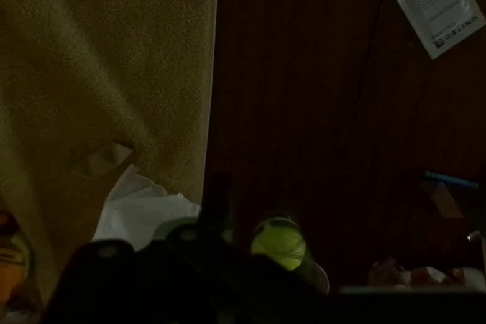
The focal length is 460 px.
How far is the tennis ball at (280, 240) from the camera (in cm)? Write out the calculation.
Physical size: about 5.7 cm
Edge pixels: (259, 230), (305, 252)
Size in pixels = sqrt((305 - 259)^2 + (252 - 230)^2) = 51 px
Distance from the camera = focal length * physical size / size in pixels = 460 * 5.7 / 51 = 51.4 cm
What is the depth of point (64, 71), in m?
0.447
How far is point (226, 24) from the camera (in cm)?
45.2
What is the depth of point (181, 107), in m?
0.479
